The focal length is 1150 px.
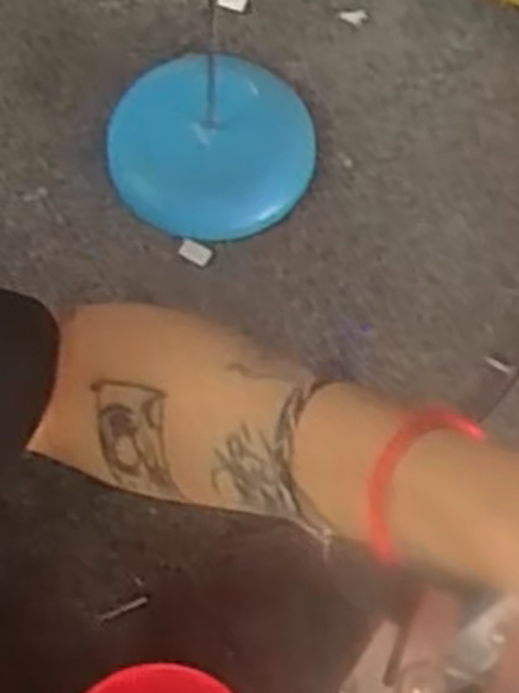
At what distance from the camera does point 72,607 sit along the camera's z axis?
416mm

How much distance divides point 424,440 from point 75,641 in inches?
7.67

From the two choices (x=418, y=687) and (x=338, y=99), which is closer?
(x=418, y=687)

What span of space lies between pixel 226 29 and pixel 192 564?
0.242 metres

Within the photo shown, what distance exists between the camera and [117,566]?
42.4 cm

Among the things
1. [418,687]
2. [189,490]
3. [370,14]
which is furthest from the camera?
[370,14]

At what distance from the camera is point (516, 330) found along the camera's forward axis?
0.476m

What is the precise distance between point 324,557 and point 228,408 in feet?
0.372

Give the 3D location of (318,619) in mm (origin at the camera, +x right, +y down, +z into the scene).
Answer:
(21, 99, 409)

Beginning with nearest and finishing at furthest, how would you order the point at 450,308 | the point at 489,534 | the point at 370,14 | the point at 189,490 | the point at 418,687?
the point at 489,534, the point at 189,490, the point at 418,687, the point at 450,308, the point at 370,14

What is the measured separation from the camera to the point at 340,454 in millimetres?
295

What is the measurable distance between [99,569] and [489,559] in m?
0.216

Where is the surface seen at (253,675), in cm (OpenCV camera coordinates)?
(-0.2, 11.8, 40.5)

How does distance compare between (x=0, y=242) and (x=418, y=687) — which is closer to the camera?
(x=418, y=687)

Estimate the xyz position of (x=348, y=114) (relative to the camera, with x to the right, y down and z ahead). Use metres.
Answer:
(0.039, -0.099, 0.512)

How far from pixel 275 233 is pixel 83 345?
5.43 inches

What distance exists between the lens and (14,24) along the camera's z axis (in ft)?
1.702

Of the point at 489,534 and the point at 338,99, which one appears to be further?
the point at 338,99

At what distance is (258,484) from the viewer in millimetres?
325

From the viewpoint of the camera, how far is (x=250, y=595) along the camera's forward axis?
417mm

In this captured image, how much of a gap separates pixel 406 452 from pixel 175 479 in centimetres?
10.5

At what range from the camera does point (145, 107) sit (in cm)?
49.0

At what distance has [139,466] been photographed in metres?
0.363
